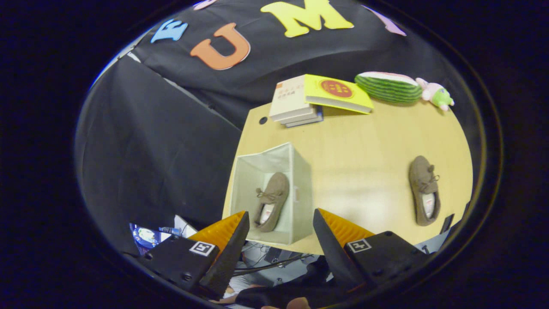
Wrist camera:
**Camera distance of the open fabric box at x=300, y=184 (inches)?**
approximately 13.1 in

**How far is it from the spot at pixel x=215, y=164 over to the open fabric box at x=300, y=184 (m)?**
approximately 0.939 m

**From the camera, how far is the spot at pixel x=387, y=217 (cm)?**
approximately 26.7 cm

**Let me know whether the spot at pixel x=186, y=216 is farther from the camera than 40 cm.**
yep

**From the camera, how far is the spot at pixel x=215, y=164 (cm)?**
approximately 107.4 cm

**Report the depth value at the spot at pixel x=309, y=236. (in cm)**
approximately 35.6 cm

